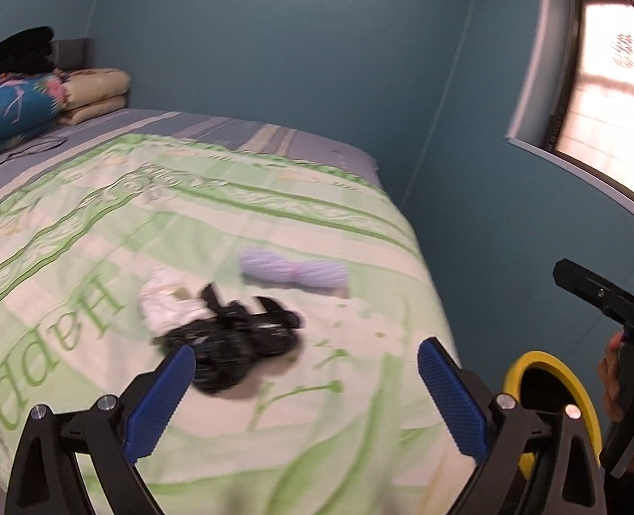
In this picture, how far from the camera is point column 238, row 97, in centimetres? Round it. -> 148
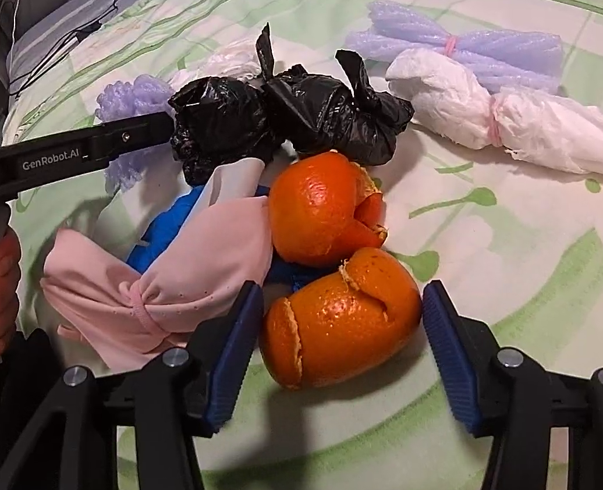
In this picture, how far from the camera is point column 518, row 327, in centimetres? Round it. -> 11
